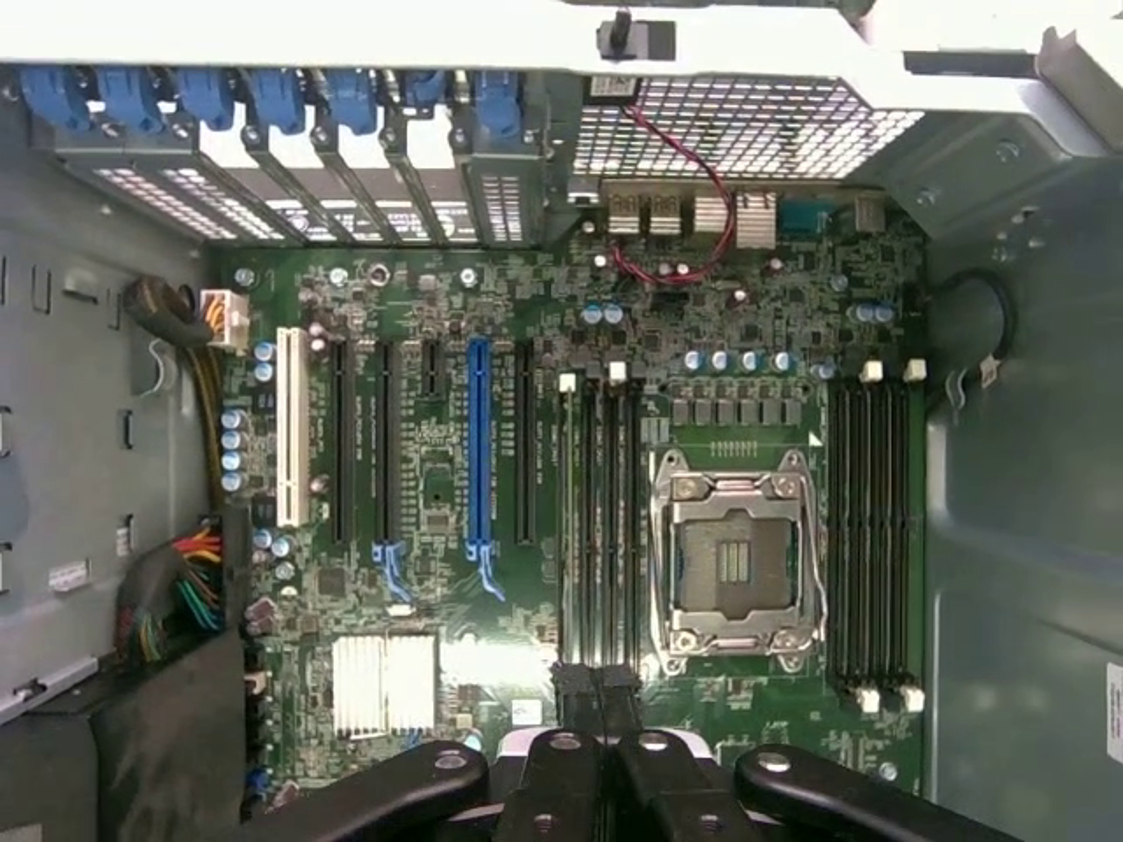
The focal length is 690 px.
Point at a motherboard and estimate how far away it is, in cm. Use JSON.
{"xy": [513, 463], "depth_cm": 31.7}
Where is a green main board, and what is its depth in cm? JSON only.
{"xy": [743, 702], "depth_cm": 32.2}
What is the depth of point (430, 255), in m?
0.316
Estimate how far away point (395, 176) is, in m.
0.227
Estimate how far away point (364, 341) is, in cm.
31.4
